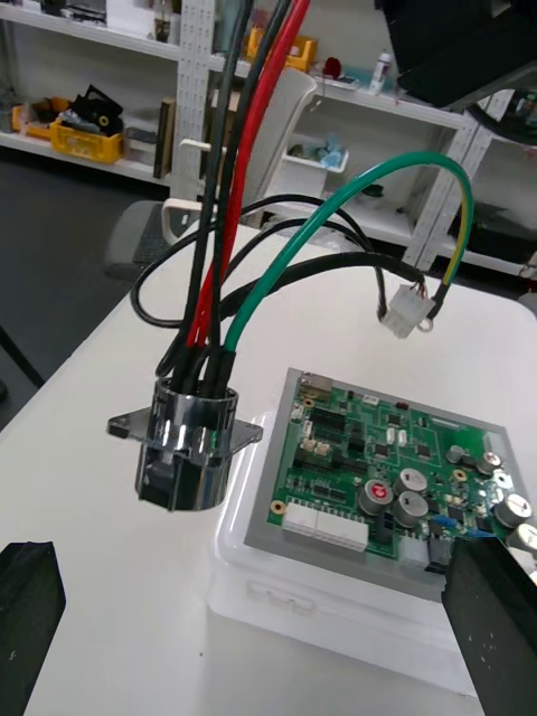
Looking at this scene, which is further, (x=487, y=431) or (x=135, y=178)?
(x=135, y=178)

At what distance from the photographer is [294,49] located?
2328 mm

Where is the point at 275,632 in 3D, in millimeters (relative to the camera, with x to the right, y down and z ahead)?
(9, 220, 346)

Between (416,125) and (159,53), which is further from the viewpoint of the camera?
(416,125)

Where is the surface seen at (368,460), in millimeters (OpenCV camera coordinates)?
(76, 76, 320)

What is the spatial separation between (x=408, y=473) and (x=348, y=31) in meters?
2.918

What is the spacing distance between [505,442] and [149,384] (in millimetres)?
386

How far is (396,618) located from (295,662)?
0.104 m

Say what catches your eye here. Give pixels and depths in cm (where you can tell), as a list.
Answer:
- plug (405, 310)
- board (391, 480): 30.9 cm
- socket (191, 453)

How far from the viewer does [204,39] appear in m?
2.199

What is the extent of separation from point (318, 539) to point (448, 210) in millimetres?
2633

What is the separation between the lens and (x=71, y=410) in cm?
48.6

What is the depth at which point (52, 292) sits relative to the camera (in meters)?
1.956

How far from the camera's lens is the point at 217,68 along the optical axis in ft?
7.445

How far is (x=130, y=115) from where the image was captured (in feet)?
9.209

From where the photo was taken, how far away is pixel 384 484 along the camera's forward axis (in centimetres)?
28.4

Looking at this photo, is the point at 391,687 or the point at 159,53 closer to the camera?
the point at 391,687

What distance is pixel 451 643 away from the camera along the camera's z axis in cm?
27.6
